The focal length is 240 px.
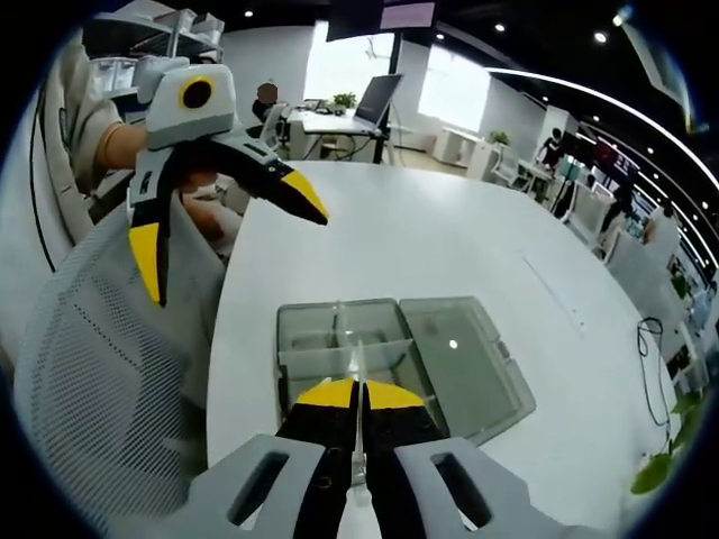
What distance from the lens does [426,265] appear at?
0.370 meters

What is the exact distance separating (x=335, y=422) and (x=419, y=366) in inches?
5.57

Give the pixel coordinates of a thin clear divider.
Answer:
[355,370]

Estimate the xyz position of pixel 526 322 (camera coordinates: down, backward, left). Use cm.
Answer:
(7.6, -30.2, -26.1)

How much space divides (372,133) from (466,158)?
424.8cm

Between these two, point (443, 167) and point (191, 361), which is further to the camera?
point (443, 167)

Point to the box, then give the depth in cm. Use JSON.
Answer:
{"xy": [449, 337], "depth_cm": 23.6}

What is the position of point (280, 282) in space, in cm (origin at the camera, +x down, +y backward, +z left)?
(1.0, -30.0, 10.5)

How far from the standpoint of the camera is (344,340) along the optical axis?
246 mm

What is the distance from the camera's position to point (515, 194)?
894mm

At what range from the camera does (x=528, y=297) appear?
0.349 metres

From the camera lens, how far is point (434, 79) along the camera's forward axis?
3523 mm

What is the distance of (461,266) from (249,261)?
1.116 feet

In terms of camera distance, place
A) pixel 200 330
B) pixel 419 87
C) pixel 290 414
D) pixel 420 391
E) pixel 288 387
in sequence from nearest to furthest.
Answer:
pixel 290 414 < pixel 288 387 < pixel 420 391 < pixel 200 330 < pixel 419 87

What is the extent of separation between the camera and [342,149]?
10.569 ft

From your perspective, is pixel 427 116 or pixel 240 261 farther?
pixel 427 116

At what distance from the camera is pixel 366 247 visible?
38.1 centimetres

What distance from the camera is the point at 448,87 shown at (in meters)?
3.618

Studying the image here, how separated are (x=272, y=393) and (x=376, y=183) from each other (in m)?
0.572
